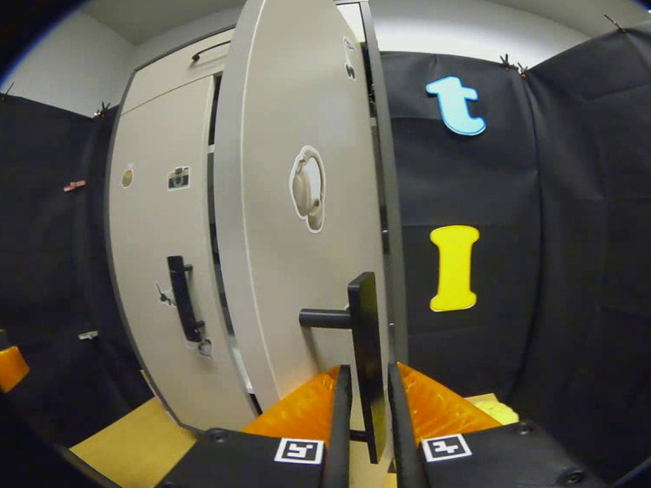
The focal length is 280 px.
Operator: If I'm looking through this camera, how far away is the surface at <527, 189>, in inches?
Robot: 13 in
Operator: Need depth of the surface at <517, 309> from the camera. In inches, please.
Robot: 13 in
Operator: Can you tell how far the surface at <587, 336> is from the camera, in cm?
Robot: 23 cm
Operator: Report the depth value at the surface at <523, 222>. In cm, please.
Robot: 33 cm
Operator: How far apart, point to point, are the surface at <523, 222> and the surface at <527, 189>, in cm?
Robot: 6 cm
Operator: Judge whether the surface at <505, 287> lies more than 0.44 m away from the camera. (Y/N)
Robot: N
